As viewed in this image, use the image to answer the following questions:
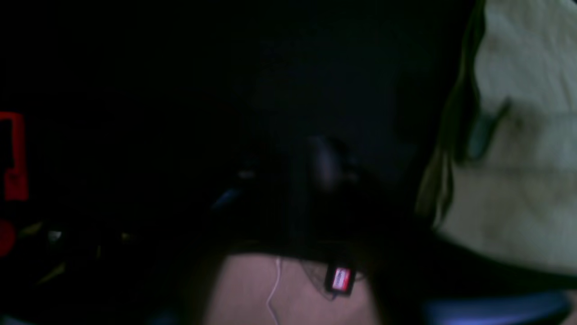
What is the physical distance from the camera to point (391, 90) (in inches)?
6.09

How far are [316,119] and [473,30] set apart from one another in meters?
0.112

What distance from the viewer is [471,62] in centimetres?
15.3

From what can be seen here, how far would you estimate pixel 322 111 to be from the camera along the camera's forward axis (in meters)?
0.155

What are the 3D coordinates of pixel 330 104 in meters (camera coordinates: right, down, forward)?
(0.023, -0.039, 0.155)

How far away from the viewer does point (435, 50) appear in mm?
152

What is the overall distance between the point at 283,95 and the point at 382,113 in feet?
0.209

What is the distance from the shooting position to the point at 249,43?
5.92 inches

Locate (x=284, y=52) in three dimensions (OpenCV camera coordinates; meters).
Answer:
(-0.006, -0.070, 0.151)

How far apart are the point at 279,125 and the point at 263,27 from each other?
0.060 metres

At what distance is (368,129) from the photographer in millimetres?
153

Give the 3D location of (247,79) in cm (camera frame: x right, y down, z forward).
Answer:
(-2.9, -5.3, 15.3)

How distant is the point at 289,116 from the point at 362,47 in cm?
6.2

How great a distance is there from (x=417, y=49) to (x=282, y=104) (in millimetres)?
90

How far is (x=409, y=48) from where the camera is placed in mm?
151

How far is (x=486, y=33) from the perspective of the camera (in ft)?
0.495

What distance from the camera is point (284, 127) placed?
155 millimetres

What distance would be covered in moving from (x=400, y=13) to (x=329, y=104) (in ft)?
0.227
